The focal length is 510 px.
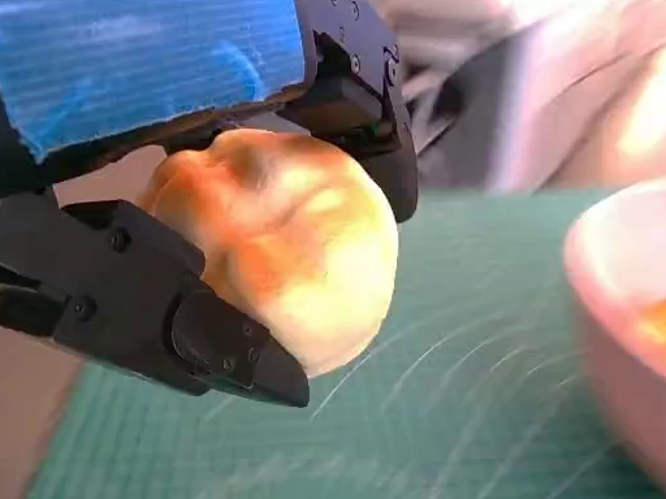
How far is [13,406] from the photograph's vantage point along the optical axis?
0.271 metres

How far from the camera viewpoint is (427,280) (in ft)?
1.222

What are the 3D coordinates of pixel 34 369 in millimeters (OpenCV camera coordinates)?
(-175, 71, 294)

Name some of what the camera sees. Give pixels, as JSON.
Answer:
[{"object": "roll", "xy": [280, 242]}]

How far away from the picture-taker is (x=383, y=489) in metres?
0.237

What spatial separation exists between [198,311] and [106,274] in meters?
0.018

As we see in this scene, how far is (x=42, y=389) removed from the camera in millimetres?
282

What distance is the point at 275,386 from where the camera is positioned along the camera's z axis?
0.105m

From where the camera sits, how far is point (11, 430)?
0.258 meters

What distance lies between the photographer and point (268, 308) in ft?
0.337

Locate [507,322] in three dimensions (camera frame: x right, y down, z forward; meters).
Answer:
(0.113, 0.047, 0.335)

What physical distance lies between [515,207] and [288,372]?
1.335 ft

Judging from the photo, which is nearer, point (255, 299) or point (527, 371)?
point (255, 299)

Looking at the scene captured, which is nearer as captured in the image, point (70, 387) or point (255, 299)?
point (255, 299)

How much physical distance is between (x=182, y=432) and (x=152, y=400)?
0.029 m

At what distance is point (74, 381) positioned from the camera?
0.286m

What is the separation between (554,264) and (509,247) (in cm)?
3.6
